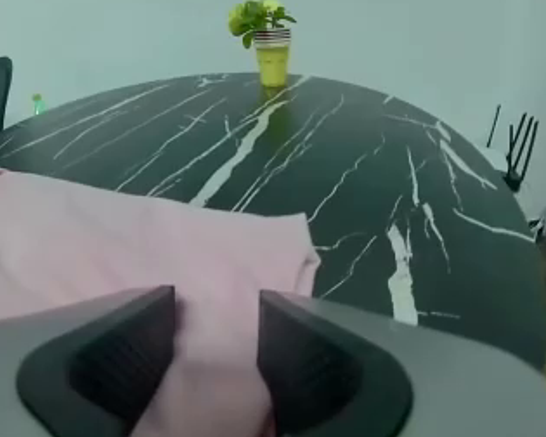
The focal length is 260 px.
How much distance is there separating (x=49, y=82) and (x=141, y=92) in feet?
2.873

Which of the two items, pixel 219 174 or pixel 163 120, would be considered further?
pixel 163 120

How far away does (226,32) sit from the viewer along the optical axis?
715 mm

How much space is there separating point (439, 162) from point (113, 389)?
0.940ft

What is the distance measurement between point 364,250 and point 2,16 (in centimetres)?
165.4

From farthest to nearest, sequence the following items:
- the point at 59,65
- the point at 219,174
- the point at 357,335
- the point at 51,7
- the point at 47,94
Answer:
the point at 47,94 → the point at 59,65 → the point at 51,7 → the point at 219,174 → the point at 357,335

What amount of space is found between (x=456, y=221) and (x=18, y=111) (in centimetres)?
175.0

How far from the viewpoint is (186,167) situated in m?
0.232

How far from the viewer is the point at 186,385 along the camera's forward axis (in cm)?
10.7

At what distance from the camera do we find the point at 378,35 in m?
0.713

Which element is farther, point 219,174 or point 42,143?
point 42,143

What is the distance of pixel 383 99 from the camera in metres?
0.383

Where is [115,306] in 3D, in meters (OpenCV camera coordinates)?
(-0.053, 0.033, 0.082)

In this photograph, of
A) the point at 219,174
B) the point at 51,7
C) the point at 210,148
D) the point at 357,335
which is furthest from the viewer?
the point at 51,7

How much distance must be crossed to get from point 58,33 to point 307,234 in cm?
127.7

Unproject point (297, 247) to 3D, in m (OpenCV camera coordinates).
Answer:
(0.014, 0.017, 0.159)

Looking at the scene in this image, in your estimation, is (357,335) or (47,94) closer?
(357,335)

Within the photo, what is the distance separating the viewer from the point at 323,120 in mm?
315

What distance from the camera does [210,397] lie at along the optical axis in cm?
10.7

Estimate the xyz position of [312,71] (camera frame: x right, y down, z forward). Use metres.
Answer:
(0.151, -0.487, 0.804)

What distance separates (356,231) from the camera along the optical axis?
0.171m

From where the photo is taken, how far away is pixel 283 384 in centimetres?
10.1

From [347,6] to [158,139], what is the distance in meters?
0.777
